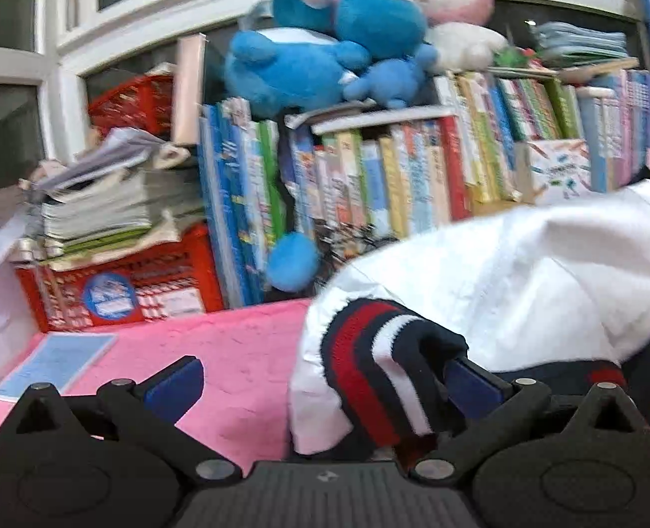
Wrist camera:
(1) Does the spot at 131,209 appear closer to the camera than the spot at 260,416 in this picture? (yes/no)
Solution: no
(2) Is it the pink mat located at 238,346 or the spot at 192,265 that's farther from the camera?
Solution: the spot at 192,265
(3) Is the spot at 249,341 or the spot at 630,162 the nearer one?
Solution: the spot at 249,341
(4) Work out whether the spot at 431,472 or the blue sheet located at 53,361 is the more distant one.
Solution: the blue sheet located at 53,361
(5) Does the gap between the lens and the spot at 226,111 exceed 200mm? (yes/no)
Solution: yes
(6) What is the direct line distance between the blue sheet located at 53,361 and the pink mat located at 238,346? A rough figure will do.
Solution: ~294mm
